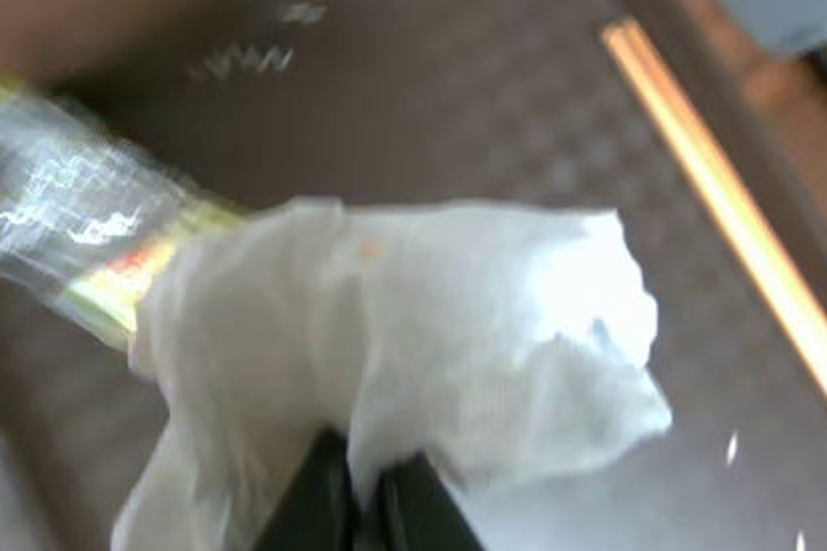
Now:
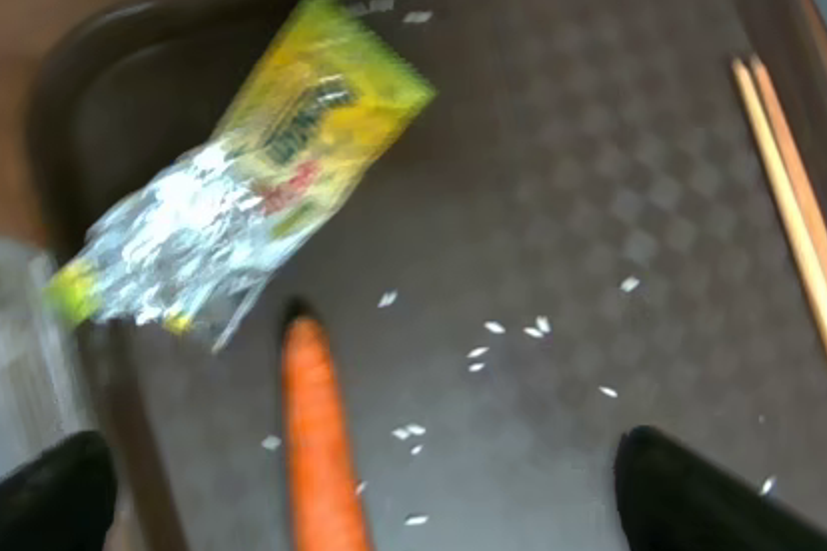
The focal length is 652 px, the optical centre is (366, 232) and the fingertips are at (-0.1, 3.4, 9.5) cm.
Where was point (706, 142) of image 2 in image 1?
[593, 111]
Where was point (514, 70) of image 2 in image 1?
[395, 82]
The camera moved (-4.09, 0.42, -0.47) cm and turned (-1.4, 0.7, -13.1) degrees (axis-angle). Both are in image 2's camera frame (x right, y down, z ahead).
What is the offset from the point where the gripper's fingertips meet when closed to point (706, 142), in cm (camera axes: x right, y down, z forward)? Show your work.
In image 1: (593, 111)
Lens distortion: small
Corrected for the turn = (593, 111) rotated by (1.4, -0.7, 13.1) degrees = (608, 149)
Disparity in x = 608 - 706 = -98 px
Pixels from centre = 608 - 366 = 242 px
Depth = (focal length * move right - pixels from centre * move ahead) / disparity = (652 * (-4.09) - 242 * (-0.47)) / (-98) = (-2666.68 - (-113.74)) / (-98) = -2552.94 / (-98) = 26.1 cm
Right of the camera = (x - centre x) * depth / focal length = (706 - 366) * 26.1 / 652 = 13.6 cm
Down from the camera = (y - centre y) * depth / focal length = (142 - 232) * 26.1 / 652 = -3.6 cm
Offset = (right, down, depth) - fingertips = (13.6, -3.6, 26.1) - (-0.1, 3.4, 9.5) = (13.7, -7.0, 16.6) cm
Would the fingertips close on that exact spot? no
